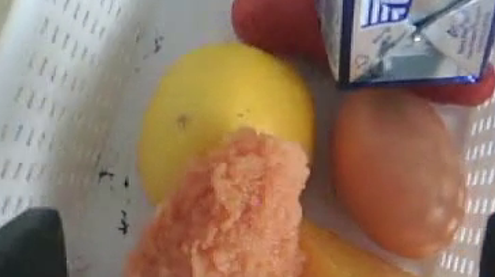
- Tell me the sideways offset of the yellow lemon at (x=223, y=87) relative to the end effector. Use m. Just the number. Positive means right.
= -0.014
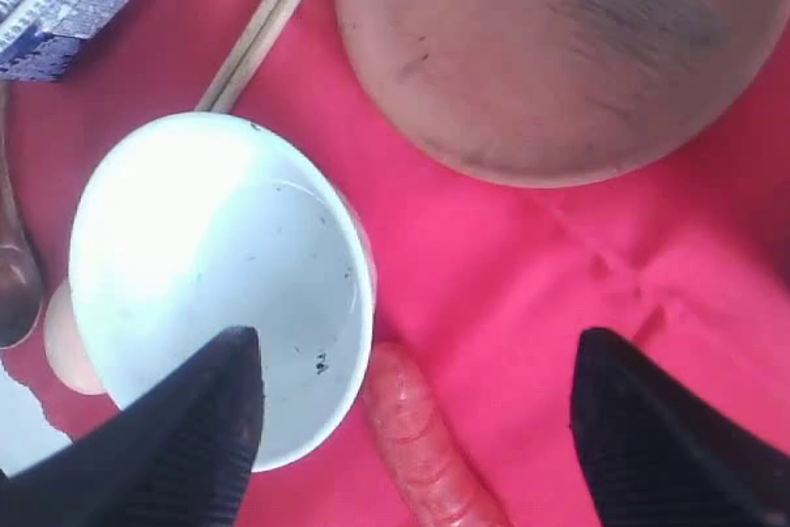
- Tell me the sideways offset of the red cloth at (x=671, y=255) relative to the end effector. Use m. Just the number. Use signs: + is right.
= +0.086
